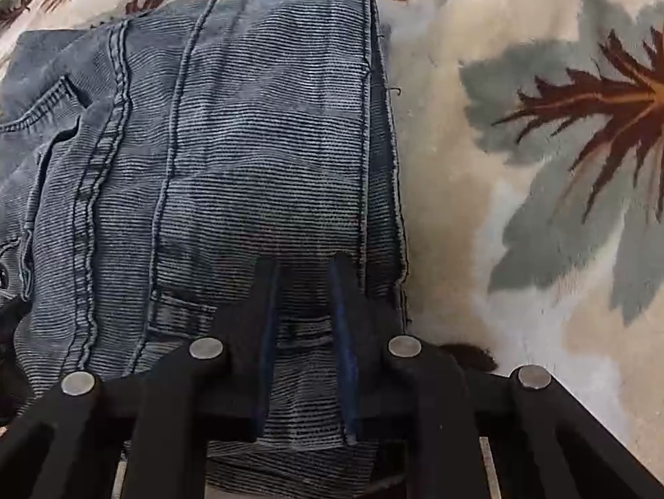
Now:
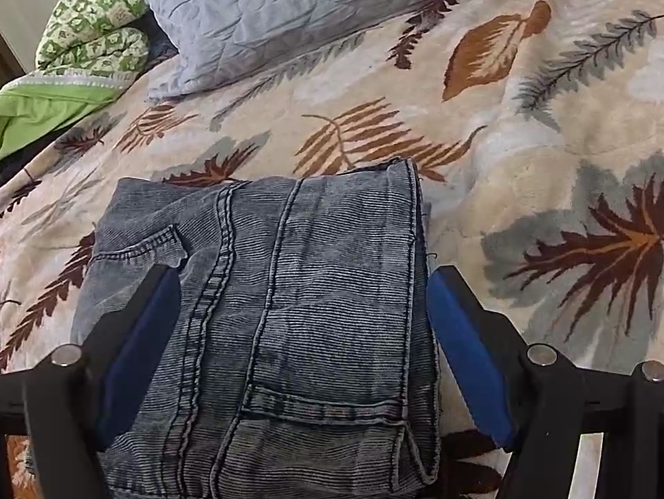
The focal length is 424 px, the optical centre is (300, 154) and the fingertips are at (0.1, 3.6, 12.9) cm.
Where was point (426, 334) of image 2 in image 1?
[387, 210]
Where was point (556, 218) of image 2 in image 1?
[559, 51]
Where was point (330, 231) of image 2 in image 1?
[252, 61]
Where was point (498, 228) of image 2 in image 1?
[483, 55]
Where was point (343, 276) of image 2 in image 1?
[269, 126]
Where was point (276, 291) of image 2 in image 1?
[178, 151]
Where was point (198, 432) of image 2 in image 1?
[97, 360]
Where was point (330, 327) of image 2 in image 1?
[253, 204]
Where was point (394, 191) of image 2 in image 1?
[339, 5]
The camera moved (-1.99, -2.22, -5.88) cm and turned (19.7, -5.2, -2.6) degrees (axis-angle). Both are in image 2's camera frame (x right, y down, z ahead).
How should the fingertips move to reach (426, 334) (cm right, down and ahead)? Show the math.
Match in image 1: (387, 210)
Lens distortion: too large to triangulate
Depth by eye ≈ 17.0 cm
Right of the camera ≈ 5.6 cm
Down from the camera ≈ 8.0 cm
Offset = (right, down, depth) - fingertips = (5.6, 8.0, 17.0) - (0.1, 3.6, 12.9) = (5.5, 4.4, 4.1) cm
Between the fingers? no
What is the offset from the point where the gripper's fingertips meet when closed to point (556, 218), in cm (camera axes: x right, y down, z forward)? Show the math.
Match in image 1: (559, 51)
Lens distortion: too large to triangulate
Depth by eye ≈ 20.1 cm
Right of the camera ≈ 14.1 cm
Down from the camera ≈ 3.5 cm
Offset = (right, down, depth) - fingertips = (14.1, 3.5, 20.1) - (0.1, 3.6, 12.9) = (14.0, -0.1, 7.2) cm
Between the fingers? no
